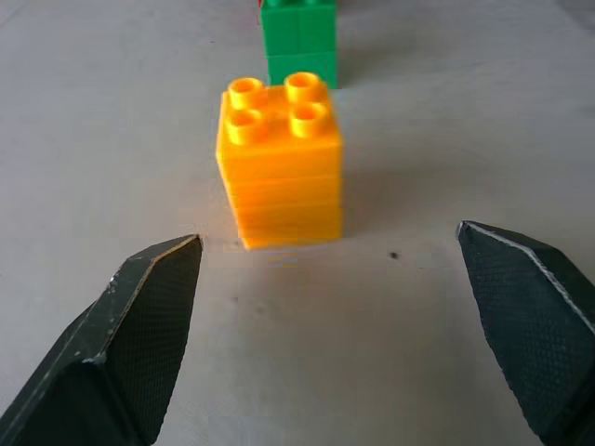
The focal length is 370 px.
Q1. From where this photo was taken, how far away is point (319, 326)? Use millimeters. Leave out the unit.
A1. 104

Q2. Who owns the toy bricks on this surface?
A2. The photo doesn't show who owns them.

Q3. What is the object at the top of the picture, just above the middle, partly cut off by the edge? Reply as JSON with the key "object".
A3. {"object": "green toy building block"}

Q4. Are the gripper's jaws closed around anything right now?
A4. No, the jaws are open with nothing held between them.

